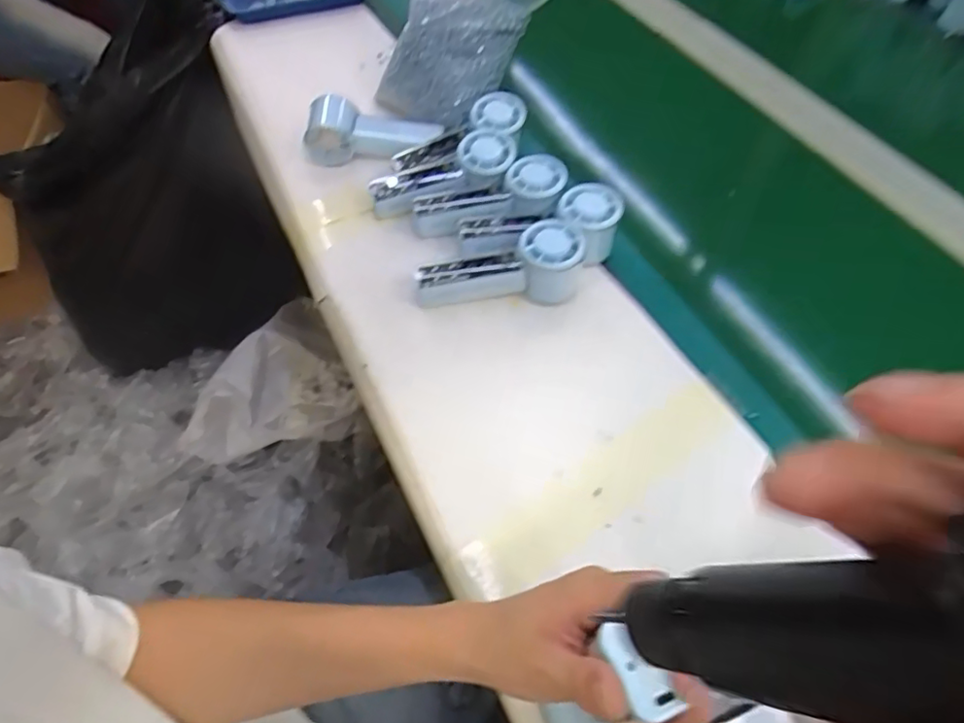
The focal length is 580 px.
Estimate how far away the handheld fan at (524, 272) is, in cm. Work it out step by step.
Edge pixels: (414, 275), (582, 273)
Real span ≈ 15.6 cm
Span in the image = √((582 − 414)² + (275 − 273)²) = 168 px
Depth = focal length × real span ÷ span in the image = 580 × 15.6 ÷ 168 = 53.9 cm
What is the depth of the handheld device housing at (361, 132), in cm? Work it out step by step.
Edge pixels: (312, 101), (437, 139)
Real span ≈ 14.4 cm
Span in the image = √((437 − 312)² + (139 − 101)²) = 131 px
Depth = focal length × real span ÷ span in the image = 580 × 14.4 ÷ 131 = 63.8 cm
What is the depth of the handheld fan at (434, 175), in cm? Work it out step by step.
Edge pixels: (368, 190), (516, 151)
Real span ≈ 15.5 cm
Span in the image = √((516 − 368)² + (190 − 151)²) = 153 px
Depth = focal length × real span ÷ span in the image = 580 × 15.5 ÷ 153 = 58.8 cm
